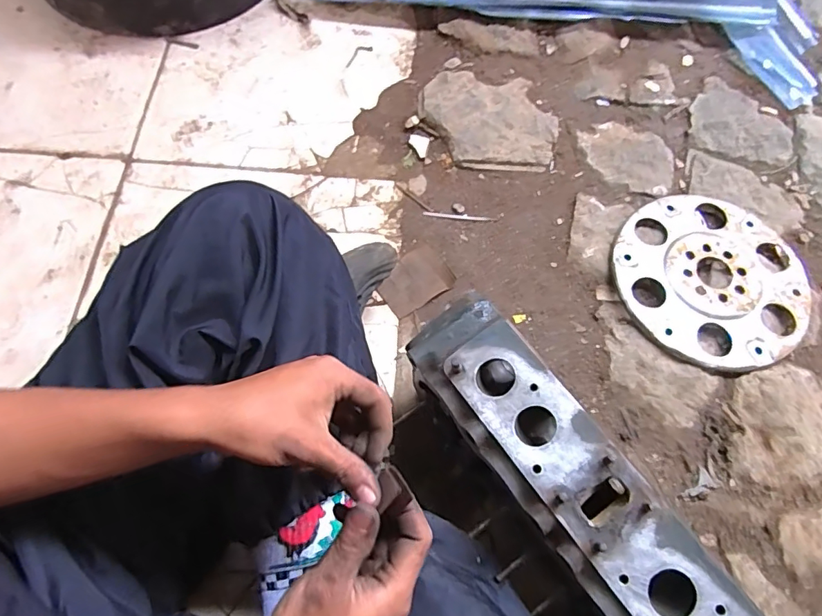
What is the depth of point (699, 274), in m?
0.67
